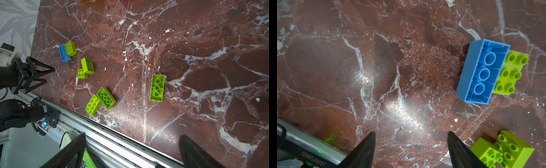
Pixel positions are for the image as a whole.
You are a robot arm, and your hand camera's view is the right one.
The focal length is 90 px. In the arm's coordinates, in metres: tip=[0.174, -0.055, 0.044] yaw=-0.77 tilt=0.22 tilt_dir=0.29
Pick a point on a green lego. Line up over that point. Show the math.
Green lego: at (511, 73)
Going straight down, the gripper lands at: (406, 113)
Gap right in the image ≈ 0.122 m
Gap up in the image ≈ 0.055 m
Image right, in the arm's axes = (cos(yaw), sin(yaw)) = (cos(-0.77), sin(-0.77)) = (0.718, -0.696)
Image up, in the arm's axes = (-sin(yaw), cos(yaw)) = (0.696, 0.718)
Move = gap right × image right + gap up × image up = 0.122 × (0.718, -0.696) + 0.055 × (0.696, 0.718) = (0.126, -0.045) m
Goal = tip + move = (0.174, -0.055) + (0.126, -0.045) = (0.300, -0.100) m
Distance to move = √(0.126² + (-0.045)²) = 0.134 m
Already lined up (within 0.02 m)? 0.134 ≥ 0.02, so no
